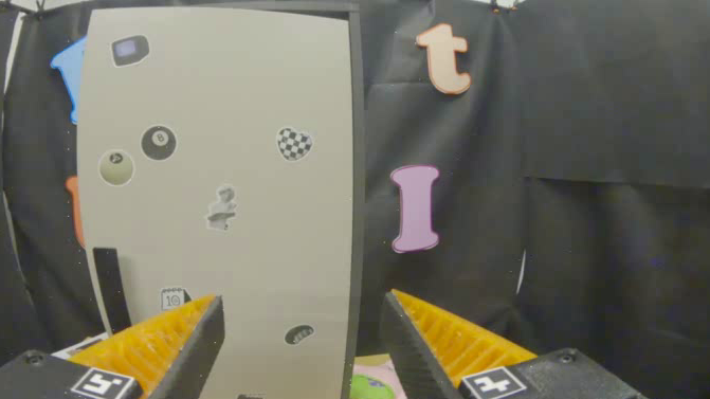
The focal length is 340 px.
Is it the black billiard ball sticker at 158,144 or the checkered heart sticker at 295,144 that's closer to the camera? black billiard ball sticker
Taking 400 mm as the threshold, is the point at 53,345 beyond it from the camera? Yep.
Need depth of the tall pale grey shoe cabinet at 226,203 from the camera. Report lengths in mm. 372
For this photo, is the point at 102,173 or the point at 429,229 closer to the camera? point at 102,173
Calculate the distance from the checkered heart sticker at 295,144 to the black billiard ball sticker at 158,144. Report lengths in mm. 163
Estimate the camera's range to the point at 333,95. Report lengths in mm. 416
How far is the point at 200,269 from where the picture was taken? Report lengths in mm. 367
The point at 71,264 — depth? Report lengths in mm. 774
